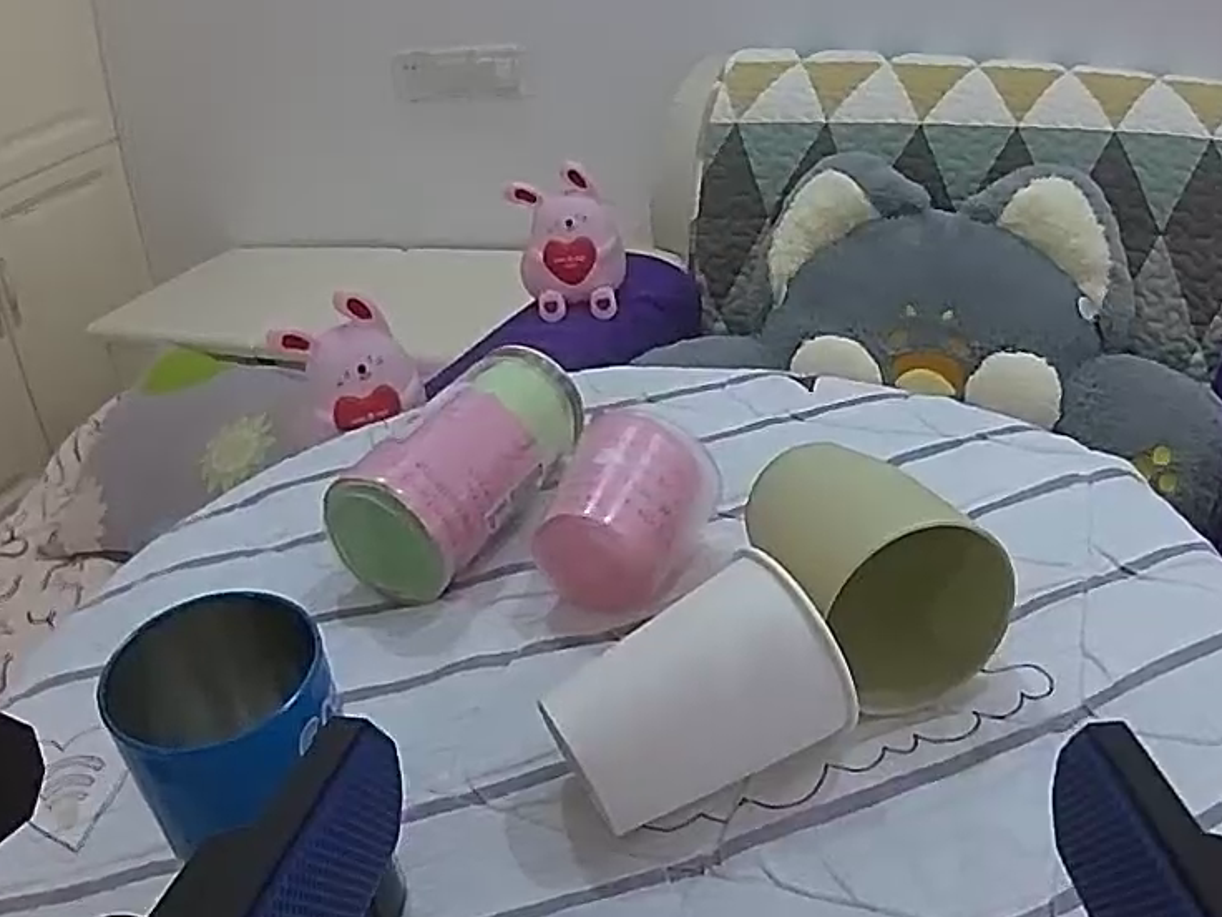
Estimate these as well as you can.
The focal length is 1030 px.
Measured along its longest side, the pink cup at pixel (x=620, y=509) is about 8.7 cm.
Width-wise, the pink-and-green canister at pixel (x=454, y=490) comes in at 6.4 cm.
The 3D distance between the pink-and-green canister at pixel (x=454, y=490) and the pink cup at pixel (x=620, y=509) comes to 7.7 cm.
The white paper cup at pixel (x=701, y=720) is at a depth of 30.1 cm.
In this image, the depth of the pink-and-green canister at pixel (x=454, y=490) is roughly 42.5 cm.
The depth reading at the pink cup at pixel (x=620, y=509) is 40.4 cm.
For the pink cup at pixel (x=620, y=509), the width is 6.1 cm.
